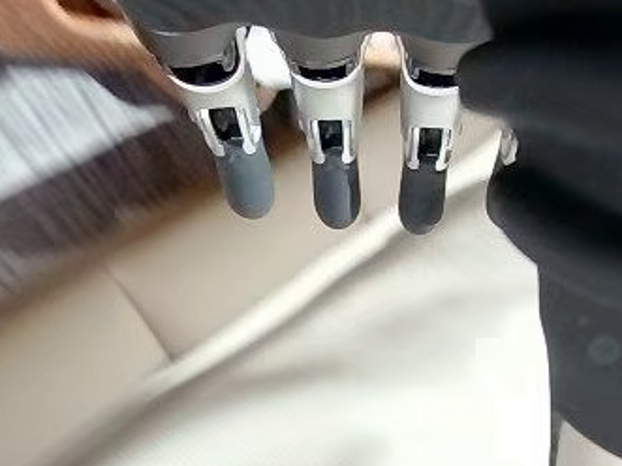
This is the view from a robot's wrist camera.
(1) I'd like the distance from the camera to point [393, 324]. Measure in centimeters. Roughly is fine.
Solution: Looks like 45 cm.
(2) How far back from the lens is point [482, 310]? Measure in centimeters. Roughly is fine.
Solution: The camera is 45 cm from point [482, 310].
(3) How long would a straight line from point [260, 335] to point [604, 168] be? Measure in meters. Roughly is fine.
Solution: Somewhere around 0.42 m.
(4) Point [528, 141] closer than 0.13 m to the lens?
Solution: Yep.
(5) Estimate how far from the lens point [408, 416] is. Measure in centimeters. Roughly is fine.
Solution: The depth is 39 cm.
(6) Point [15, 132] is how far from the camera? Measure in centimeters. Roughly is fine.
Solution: It's about 60 cm away.
